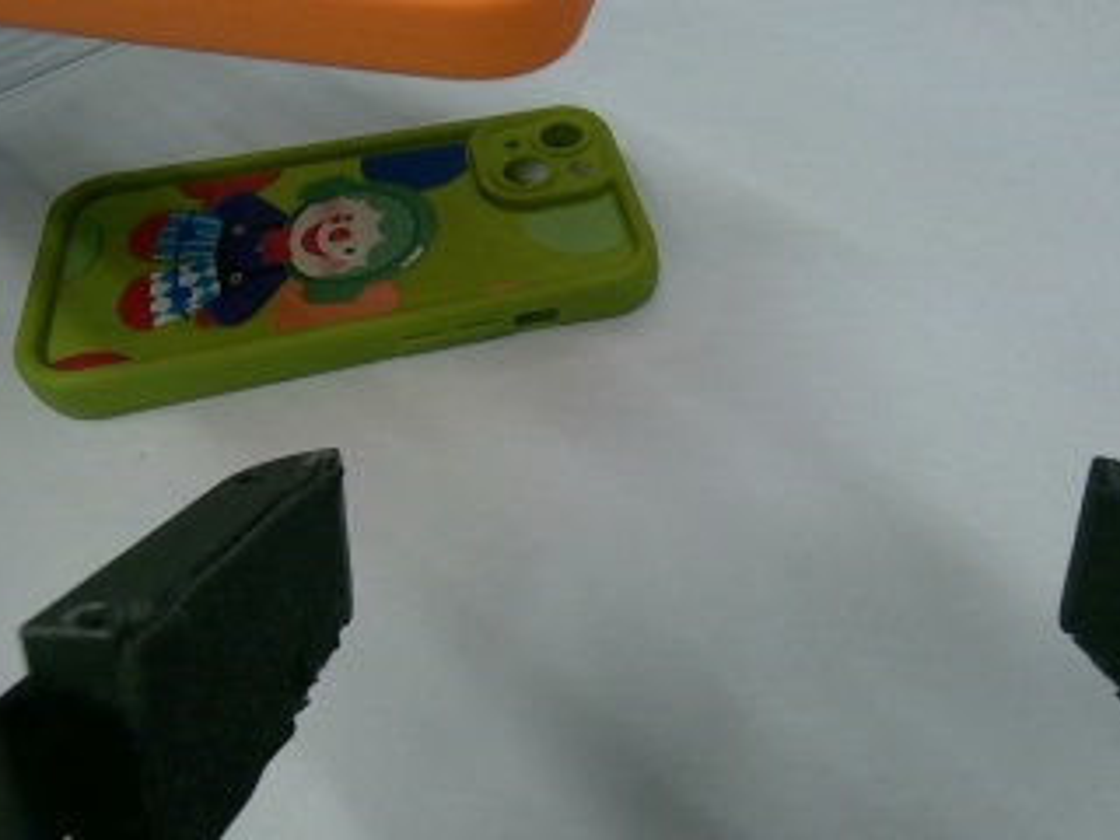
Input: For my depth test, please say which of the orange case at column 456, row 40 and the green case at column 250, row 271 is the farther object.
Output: green case
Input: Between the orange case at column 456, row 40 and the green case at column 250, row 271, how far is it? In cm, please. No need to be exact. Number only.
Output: 12
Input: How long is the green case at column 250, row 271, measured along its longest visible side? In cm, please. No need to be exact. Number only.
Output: 15
